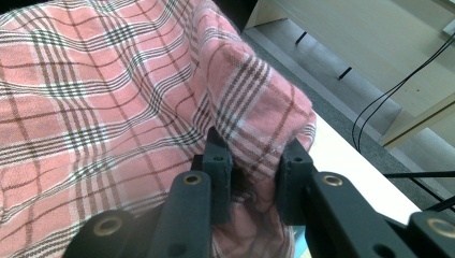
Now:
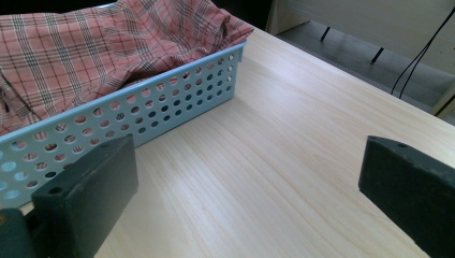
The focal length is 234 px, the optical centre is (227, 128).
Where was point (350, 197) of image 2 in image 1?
out of view
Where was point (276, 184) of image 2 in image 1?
out of view
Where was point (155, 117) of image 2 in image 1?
out of view
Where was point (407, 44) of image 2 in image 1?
[379, 74]
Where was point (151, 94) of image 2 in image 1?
out of view
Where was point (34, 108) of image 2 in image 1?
out of view
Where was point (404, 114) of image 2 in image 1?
out of view
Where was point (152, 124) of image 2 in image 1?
out of view
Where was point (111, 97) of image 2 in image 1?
out of view
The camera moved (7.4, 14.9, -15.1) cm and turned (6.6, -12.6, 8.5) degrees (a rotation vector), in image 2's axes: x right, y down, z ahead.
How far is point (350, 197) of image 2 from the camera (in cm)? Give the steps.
Match in image 1: out of view, so can't triangulate
Depth by eye ≈ 22.6 cm
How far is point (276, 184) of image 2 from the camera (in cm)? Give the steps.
Match in image 1: out of view, so can't triangulate
Depth by eye ≈ 23.4 cm
